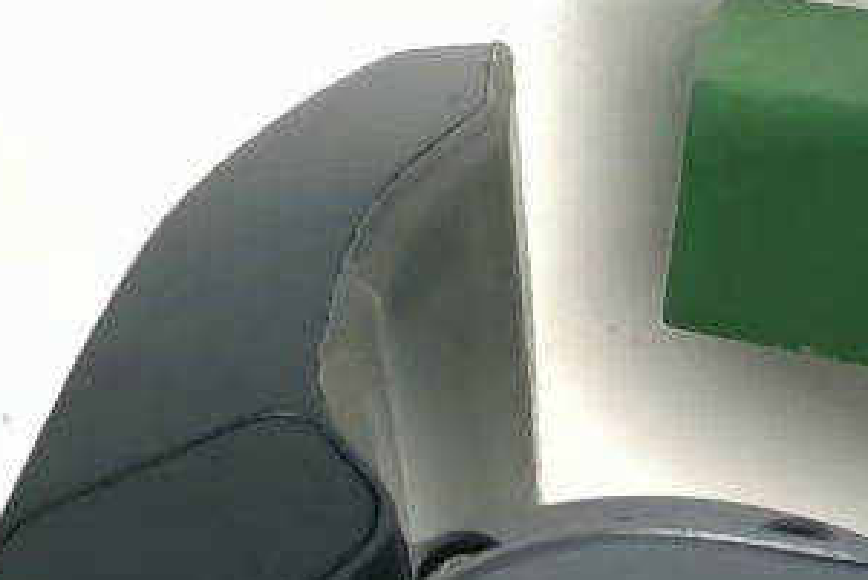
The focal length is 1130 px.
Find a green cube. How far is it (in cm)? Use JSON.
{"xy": [829, 180], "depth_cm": 15.1}
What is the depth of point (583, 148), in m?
0.205
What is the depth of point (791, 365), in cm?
21.2
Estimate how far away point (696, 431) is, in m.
0.224
